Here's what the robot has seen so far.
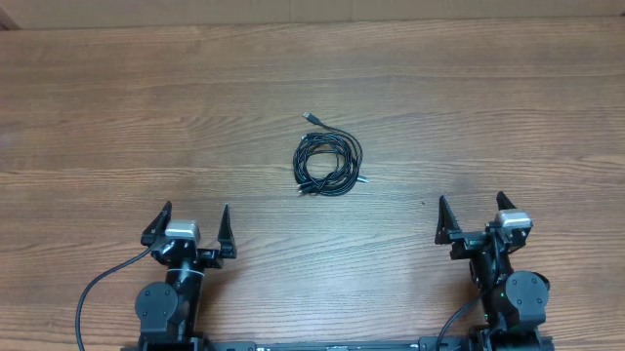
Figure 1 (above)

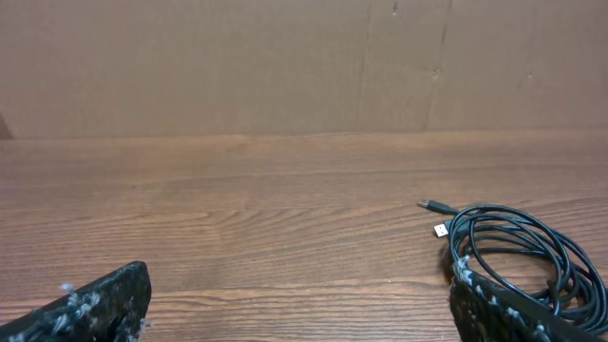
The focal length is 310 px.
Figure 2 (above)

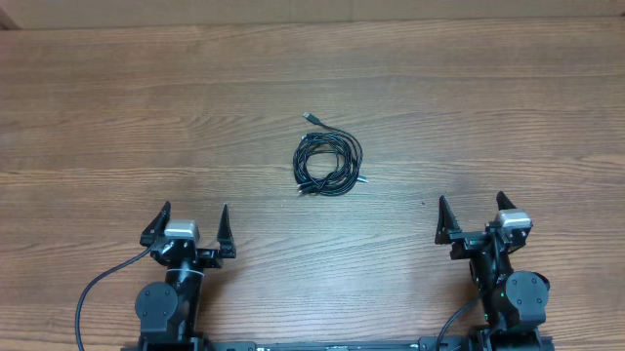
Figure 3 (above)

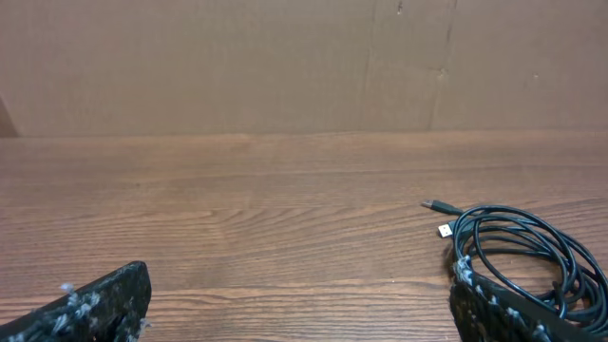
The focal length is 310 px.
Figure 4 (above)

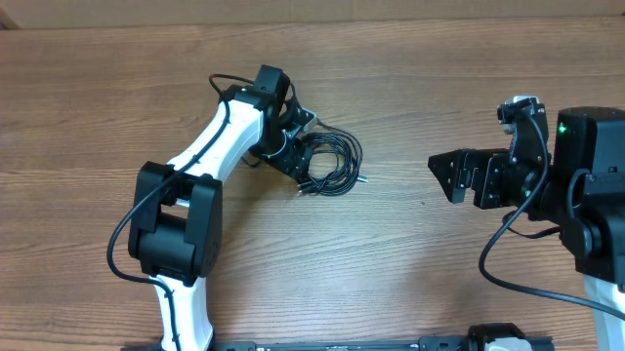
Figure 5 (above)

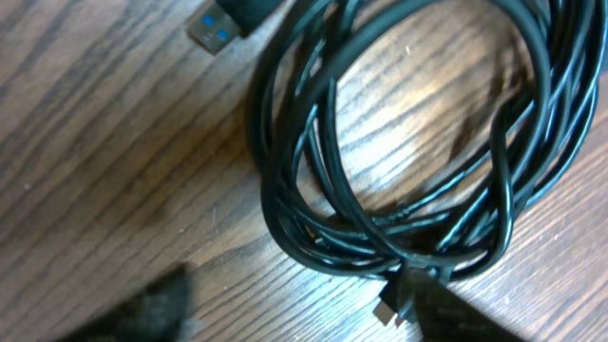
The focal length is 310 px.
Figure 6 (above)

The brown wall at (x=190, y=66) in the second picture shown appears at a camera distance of 559 mm.
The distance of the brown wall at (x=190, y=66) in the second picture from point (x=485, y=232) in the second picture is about 536 mm.
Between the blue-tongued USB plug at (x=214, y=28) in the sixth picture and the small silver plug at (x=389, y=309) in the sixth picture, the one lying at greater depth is the small silver plug.
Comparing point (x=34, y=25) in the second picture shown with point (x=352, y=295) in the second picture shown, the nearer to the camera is point (x=352, y=295) in the second picture shown.
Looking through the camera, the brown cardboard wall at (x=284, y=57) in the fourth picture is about 563 mm away.
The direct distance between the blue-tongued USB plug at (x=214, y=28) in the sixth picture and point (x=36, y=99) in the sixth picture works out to 61 mm.
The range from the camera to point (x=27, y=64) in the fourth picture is 544 mm.
